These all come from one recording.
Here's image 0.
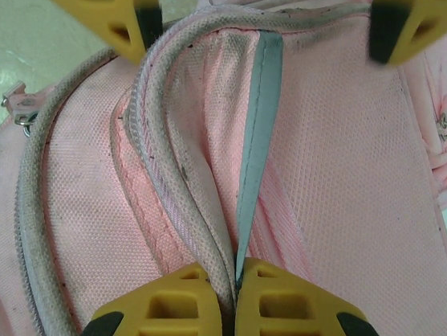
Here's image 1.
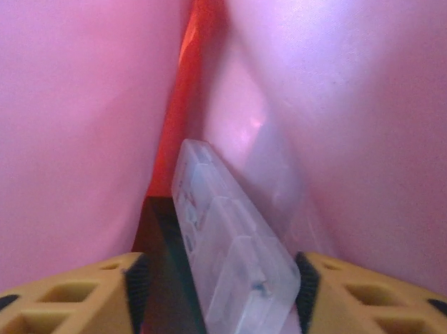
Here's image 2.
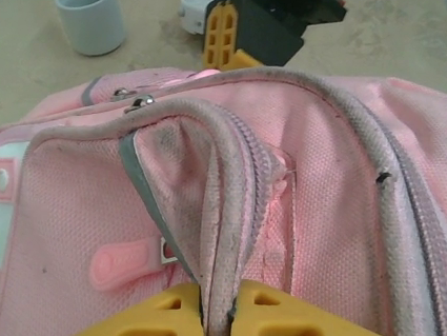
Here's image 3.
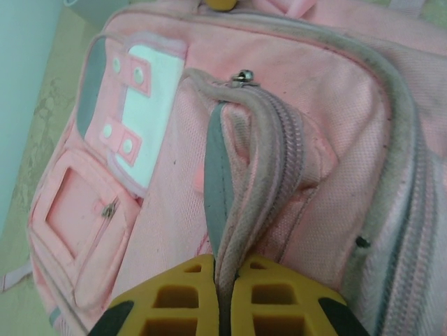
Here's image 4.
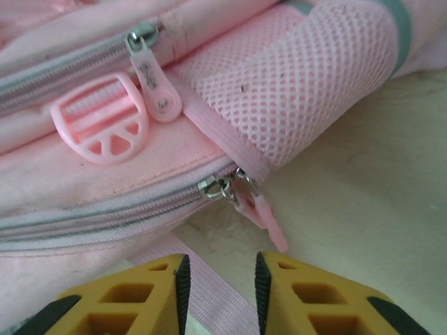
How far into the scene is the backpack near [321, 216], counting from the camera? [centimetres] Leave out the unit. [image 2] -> 12.4
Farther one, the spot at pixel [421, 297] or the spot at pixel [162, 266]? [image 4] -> spot at pixel [421, 297]
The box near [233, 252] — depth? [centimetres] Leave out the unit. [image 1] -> 9.4
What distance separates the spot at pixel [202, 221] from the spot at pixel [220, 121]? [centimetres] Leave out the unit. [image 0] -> 3.2
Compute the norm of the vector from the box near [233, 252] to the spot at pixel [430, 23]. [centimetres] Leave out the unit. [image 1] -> 8.3
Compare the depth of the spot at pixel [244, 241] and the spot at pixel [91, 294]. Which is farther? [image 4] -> spot at pixel [244, 241]
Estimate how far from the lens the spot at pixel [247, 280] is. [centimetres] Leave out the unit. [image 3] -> 7.1
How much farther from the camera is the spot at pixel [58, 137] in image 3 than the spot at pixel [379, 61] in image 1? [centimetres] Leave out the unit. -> 40.3
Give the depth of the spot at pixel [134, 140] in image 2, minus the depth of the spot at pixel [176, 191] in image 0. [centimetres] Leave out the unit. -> 5.5
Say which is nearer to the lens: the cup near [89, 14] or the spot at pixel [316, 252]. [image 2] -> spot at pixel [316, 252]
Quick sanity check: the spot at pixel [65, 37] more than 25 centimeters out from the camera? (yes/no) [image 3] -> yes
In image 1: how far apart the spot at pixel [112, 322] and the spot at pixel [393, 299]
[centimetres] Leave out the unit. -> 6.7
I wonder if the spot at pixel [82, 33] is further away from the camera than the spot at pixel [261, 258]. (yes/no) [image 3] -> yes
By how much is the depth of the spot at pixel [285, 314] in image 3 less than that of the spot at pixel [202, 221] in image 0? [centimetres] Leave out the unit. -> 2.1
